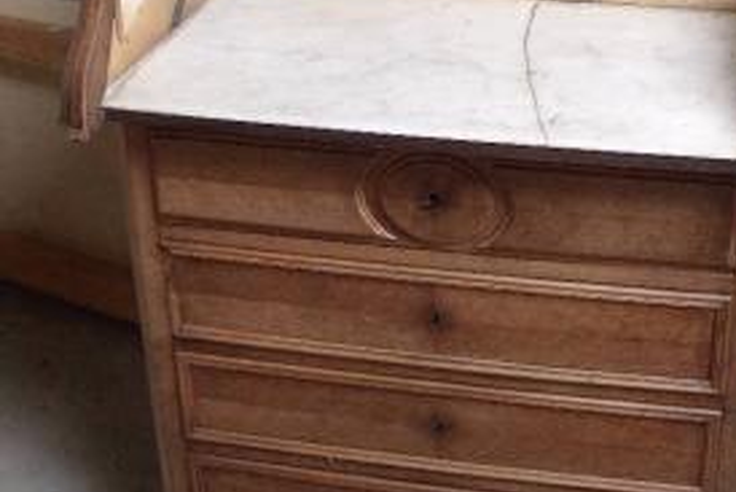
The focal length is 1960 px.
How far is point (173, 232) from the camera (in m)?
2.408
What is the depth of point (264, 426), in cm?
250.9
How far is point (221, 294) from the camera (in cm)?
243.9
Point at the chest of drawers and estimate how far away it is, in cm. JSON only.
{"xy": [476, 55], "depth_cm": 235.2}
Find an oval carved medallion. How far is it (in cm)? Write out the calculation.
Location: (433, 202)
Endpoints: (358, 189), (509, 216)
Apparent size = sqrt((509 - 358)^2 + (216 - 189)^2) = 153 px
Real size: about 18.0 cm
Distance = focal length * real size / apparent size = 1960 * 18.0 / 153 = 230.6 cm
